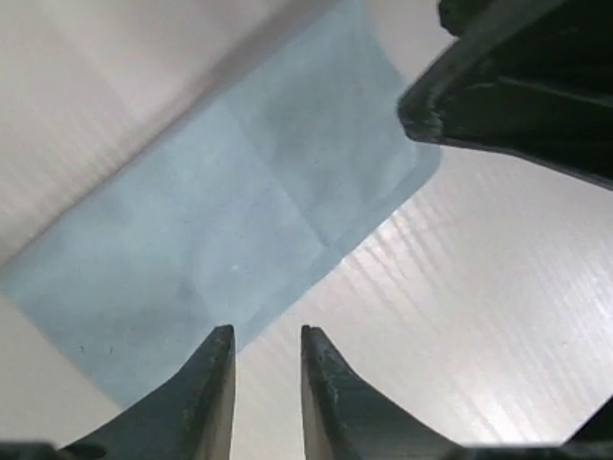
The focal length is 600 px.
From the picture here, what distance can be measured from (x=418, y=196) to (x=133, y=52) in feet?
0.341

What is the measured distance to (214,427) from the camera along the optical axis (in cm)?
9.6

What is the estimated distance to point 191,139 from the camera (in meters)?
0.180

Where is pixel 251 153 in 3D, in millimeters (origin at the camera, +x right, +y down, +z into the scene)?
(-17, -24, 187)

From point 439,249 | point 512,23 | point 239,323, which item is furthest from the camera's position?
point 439,249

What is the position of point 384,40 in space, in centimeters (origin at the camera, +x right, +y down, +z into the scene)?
(2.5, -6.1, 19.8)

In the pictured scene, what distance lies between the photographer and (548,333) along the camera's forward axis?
0.240m

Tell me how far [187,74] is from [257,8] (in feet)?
0.096

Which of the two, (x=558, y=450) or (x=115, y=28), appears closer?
(x=558, y=450)

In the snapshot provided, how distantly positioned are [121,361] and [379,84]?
0.121m

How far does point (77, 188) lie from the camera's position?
0.170 meters

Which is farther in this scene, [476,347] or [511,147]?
[476,347]

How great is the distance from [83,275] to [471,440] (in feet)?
0.527

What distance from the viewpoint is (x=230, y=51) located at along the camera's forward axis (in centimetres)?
18.1

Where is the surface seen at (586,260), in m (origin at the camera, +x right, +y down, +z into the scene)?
(0.111, 0.012, 0.241)

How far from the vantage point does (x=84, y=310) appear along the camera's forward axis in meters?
0.174

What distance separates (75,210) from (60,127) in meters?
0.024

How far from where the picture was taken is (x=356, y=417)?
0.088 metres

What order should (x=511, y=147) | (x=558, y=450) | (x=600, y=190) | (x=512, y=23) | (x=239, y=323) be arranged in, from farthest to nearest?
(x=600, y=190) → (x=239, y=323) → (x=511, y=147) → (x=512, y=23) → (x=558, y=450)

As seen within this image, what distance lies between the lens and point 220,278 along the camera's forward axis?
0.189m

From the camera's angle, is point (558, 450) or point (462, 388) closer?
point (558, 450)

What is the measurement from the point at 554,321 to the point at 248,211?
0.134 m

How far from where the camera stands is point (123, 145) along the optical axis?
0.173m
